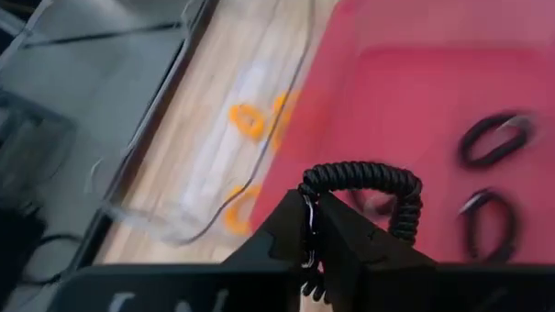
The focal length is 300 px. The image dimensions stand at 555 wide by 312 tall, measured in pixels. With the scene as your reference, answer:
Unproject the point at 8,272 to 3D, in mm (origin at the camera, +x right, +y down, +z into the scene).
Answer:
(-1642, 709, 1836)

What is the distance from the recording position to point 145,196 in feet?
1.306

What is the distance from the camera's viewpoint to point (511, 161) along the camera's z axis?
8.80 inches

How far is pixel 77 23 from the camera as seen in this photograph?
3.502m

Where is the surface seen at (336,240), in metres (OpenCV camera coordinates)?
(0.015, 0.022, 0.077)

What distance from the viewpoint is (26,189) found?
2.383 m

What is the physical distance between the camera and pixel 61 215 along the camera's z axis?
2.055 meters

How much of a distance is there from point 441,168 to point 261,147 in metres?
0.186

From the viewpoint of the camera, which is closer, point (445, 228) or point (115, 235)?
point (445, 228)

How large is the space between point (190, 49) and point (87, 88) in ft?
9.012

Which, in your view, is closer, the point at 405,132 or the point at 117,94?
the point at 405,132

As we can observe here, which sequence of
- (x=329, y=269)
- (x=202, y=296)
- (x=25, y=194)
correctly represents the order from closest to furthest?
1. (x=202, y=296)
2. (x=329, y=269)
3. (x=25, y=194)

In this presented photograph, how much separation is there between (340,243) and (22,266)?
2.535 metres

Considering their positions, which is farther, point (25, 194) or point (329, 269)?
point (25, 194)

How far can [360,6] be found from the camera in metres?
0.292

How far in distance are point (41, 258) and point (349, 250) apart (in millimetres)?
2349

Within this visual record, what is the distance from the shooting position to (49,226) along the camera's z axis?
2.059 m

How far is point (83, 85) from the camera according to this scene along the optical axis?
2765 mm

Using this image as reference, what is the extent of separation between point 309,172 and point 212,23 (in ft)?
1.588

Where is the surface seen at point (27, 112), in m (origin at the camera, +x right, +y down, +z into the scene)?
(-1.999, -0.349, 2.397)

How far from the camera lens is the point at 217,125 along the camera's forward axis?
39.4 centimetres

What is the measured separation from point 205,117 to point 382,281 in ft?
1.266

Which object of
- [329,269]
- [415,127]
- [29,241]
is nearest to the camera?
[329,269]
